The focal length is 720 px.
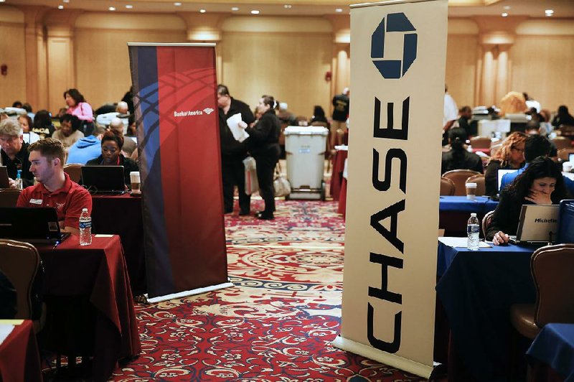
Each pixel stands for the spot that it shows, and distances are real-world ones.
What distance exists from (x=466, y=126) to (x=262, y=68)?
717 centimetres

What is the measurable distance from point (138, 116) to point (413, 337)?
8.57 feet

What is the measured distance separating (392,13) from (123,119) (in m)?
7.59

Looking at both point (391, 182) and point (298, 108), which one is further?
point (298, 108)

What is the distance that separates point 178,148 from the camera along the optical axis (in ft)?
18.4

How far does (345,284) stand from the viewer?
14.8ft

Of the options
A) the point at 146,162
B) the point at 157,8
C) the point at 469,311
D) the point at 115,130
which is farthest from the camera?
the point at 157,8

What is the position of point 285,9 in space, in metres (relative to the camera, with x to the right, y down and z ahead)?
(-0.04, -4.25, 16.95)

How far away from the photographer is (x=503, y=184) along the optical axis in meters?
5.79

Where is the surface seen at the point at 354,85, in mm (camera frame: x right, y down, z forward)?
(407, -631, 4336)

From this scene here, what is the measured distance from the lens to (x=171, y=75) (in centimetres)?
554

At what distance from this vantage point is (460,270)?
13.0ft

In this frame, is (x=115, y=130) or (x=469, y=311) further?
(x=115, y=130)

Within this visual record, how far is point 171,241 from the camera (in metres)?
5.62

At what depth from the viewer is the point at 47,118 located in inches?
377

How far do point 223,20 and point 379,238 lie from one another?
14.7 m

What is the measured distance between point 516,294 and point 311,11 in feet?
45.7

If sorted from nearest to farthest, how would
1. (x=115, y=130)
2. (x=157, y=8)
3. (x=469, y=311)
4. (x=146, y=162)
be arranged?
(x=469, y=311)
(x=146, y=162)
(x=115, y=130)
(x=157, y=8)

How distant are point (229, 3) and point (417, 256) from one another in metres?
12.4

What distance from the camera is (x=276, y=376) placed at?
163 inches

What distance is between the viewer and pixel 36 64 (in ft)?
58.7

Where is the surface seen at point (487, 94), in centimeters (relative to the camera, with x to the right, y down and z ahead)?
(512, -246, 1842)
